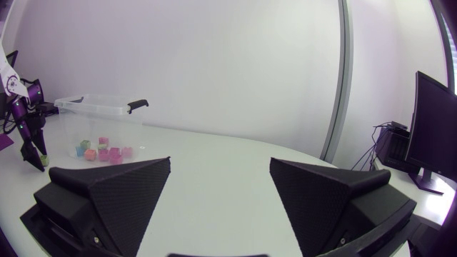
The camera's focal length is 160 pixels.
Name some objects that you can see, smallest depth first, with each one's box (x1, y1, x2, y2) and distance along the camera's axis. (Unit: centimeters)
clear plastic bin: [54, 94, 148, 166]; 31.4 cm
pink cube: [99, 137, 109, 146]; 32.2 cm
green cube: [80, 140, 91, 151]; 32.5 cm
pink cube: [84, 149, 96, 161]; 33.6 cm
pink cube: [109, 147, 121, 156]; 33.7 cm
pink cube: [99, 149, 109, 161]; 33.8 cm
pink cube: [109, 154, 123, 165]; 35.0 cm
pink cube: [121, 147, 133, 158]; 37.8 cm

